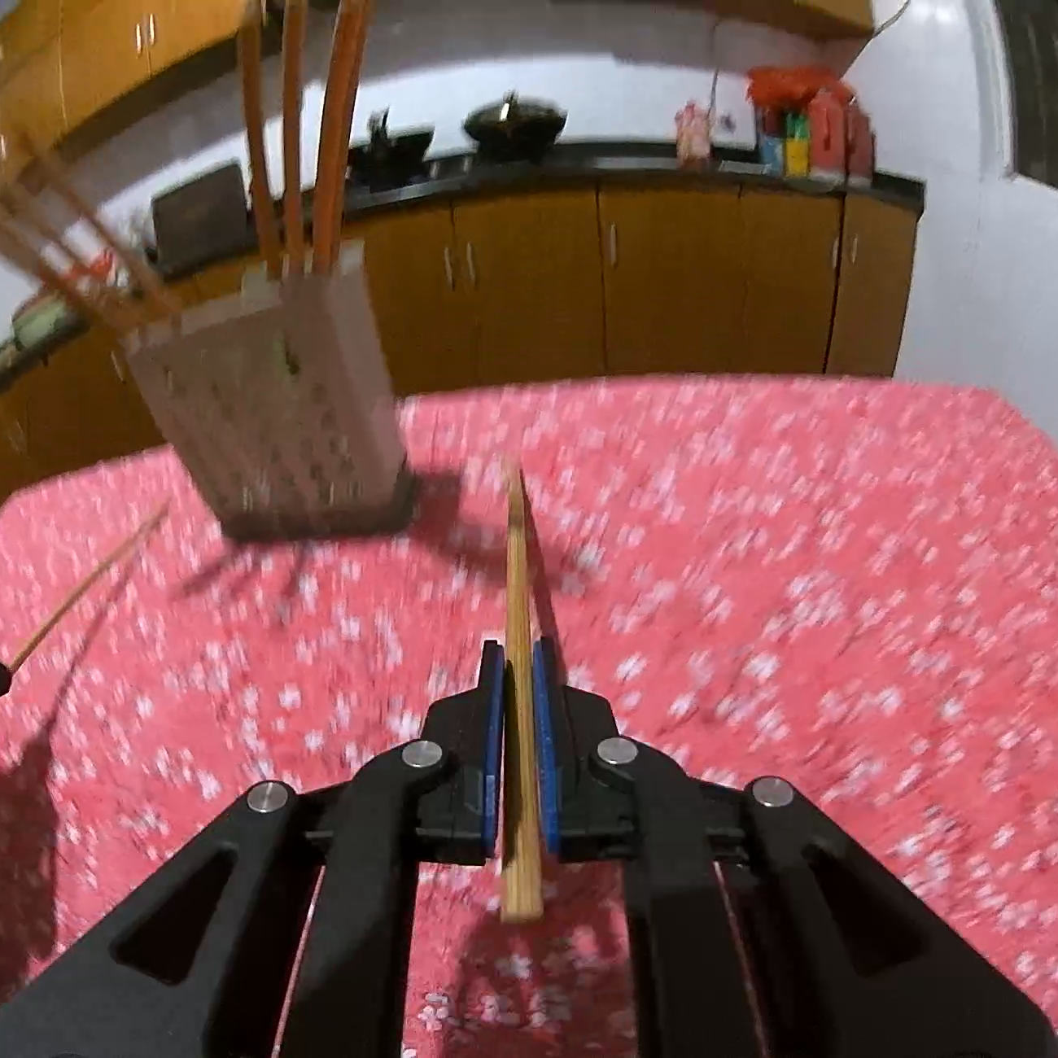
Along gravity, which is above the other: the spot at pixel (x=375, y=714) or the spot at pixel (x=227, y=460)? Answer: The spot at pixel (x=227, y=460).
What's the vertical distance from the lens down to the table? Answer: 17.1 centimeters.
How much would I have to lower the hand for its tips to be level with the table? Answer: 5.8 centimeters.
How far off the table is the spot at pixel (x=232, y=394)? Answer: 9.6 centimeters.
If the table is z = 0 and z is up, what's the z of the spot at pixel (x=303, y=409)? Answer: 8.0 centimeters.
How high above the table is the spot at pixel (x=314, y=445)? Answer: 6.0 centimeters.
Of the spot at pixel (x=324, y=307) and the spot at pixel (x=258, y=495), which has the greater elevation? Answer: The spot at pixel (x=324, y=307).
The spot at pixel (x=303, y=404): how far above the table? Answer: 8.3 centimeters.
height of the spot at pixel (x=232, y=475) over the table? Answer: 4.8 centimeters.
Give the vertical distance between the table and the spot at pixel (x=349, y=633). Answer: 0.0 centimeters.
